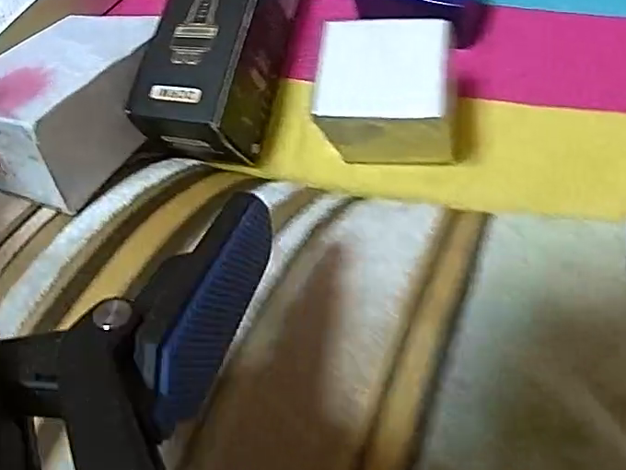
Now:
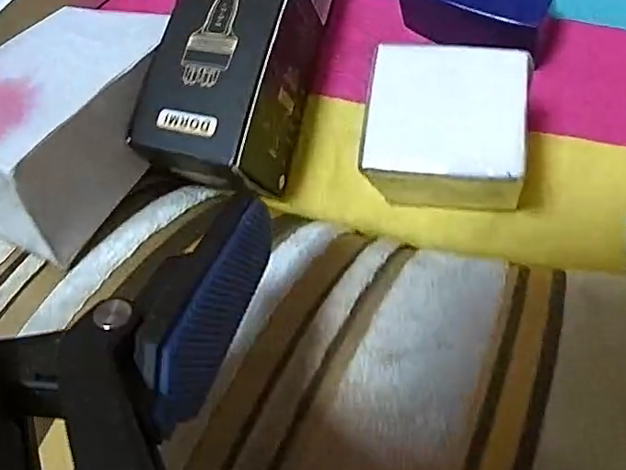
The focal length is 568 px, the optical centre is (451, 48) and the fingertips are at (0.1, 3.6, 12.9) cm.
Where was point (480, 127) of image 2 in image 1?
[408, 82]
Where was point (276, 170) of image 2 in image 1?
[251, 136]
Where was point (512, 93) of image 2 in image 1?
[432, 53]
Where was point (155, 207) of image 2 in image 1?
[148, 171]
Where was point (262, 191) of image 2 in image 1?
[239, 154]
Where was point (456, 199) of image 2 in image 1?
[397, 155]
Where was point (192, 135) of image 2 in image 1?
[180, 103]
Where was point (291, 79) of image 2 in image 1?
[262, 62]
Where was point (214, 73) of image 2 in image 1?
[198, 54]
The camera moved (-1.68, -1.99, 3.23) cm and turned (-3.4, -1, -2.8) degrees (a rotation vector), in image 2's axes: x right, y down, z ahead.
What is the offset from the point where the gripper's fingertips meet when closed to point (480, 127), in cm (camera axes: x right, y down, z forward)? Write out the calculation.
In image 1: (408, 82)
Lens distortion: small
Without the rotation = (408, 82) rotated by (3.4, 1, 2.8) degrees = (417, 46)
Disparity in y = 46 - 127 = -81 px
Pixels from centre = 46 - 48 = -2 px
Depth = (focal length * move down - pixels from centre * move ahead) / disparity = (568 * (-1.99) - (-2) * 3.23) / (-81) = (-1130.32 - (-6.46)) / (-81) = -1123.86 / (-81) = 13.9 cm
Right of the camera = (x - centre x) * depth / focal length = (480 - 451) * 13.9 / 568 = 0.7 cm
Down from the camera = (y - centre y) * depth / focal length = (127 - 48) * 13.9 / 568 = 1.9 cm
Offset = (right, down, depth) - fingertips = (0.7, 1.9, 13.9) - (0.1, 3.6, 12.9) = (0.6, -1.7, 1.0) cm
Between the fingers? maybe
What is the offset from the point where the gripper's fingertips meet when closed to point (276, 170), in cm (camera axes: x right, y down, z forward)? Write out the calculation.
In image 1: (251, 136)
Lens distortion: small
Without the rotation = (251, 136) rotated by (3.4, 1, 2.8) degrees = (260, 92)
Disparity in y = 92 - 170 = -78 px
Pixels from centre = 92 - 48 = 44 px
Depth = (focal length * move down - pixels from centre * move ahead) / disparity = (568 * (-1.99) - 44 * 3.23) / (-78) = (-1130.32 - 142.12) / (-78) = -1272.44 / (-78) = 16.3 cm
Right of the camera ≈ -5.3 cm
Down from the camera ≈ 3.7 cm
Offset = (right, down, depth) - fingertips = (-5.3, 3.7, 16.3) - (0.1, 3.6, 12.9) = (-5.4, 0.1, 3.4) cm
Between the fingers? no
